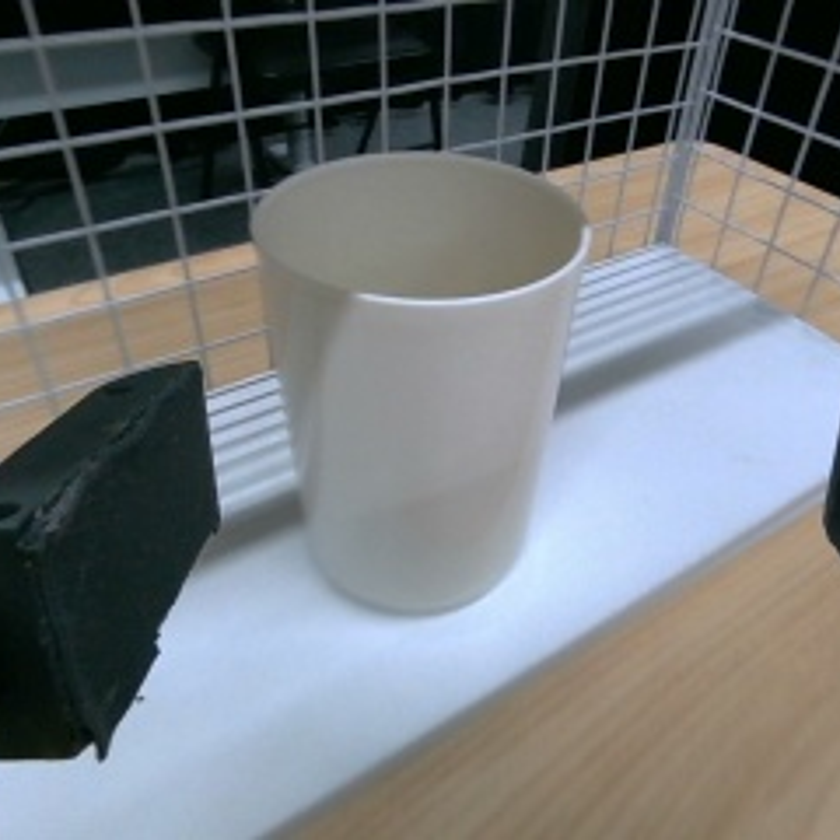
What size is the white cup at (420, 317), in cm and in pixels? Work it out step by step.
Actual span ≈ 11.9 cm
Edge pixels: (420, 155), (420, 610)
Span in pixels = 610 - 155 = 455 px
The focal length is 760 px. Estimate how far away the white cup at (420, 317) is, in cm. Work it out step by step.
Distance from the camera = focal length · actual span / span in pixels = 760 · 11.9 / 455 = 19.9 cm
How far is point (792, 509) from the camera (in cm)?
26.3
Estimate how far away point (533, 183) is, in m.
0.18
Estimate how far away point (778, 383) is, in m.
0.31
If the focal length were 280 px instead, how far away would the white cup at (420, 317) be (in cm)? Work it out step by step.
Distance from the camera = focal length · actual span / span in pixels = 280 · 11.9 / 455 = 7.3 cm
